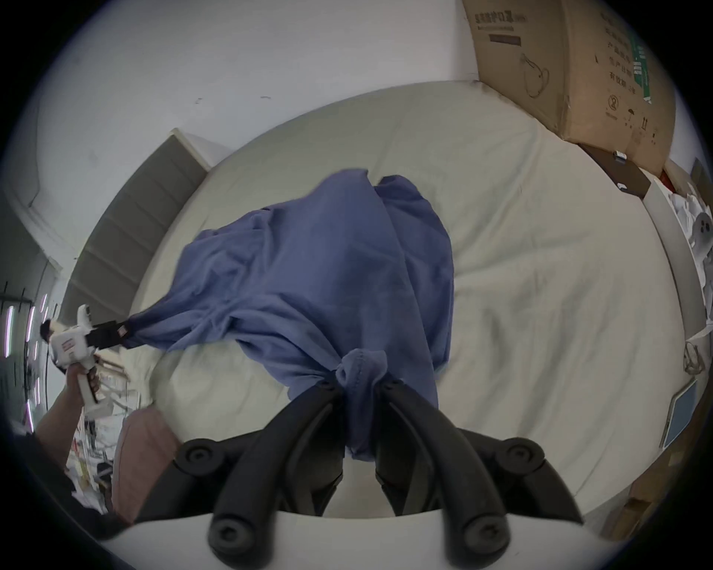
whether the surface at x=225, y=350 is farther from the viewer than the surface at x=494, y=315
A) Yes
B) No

A)

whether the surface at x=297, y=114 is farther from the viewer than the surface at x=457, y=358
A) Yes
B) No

A)

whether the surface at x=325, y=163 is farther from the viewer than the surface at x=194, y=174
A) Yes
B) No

B)

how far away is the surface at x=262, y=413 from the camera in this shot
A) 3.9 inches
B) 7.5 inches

B)

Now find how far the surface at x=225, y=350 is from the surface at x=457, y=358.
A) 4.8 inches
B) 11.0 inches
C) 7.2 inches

B)

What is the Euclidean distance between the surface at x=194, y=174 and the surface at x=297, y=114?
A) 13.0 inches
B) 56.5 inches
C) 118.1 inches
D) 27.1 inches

D)

